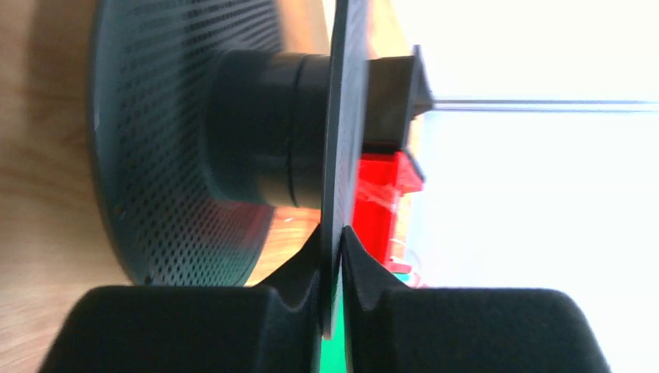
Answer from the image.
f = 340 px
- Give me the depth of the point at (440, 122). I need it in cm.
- 85.9 centimetres
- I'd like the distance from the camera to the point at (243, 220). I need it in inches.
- 9.0 inches
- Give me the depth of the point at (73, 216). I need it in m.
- 0.140 metres
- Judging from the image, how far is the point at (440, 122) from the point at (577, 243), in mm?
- 407 millimetres
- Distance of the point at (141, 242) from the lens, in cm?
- 14.8 centimetres
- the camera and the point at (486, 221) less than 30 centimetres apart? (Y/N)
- N
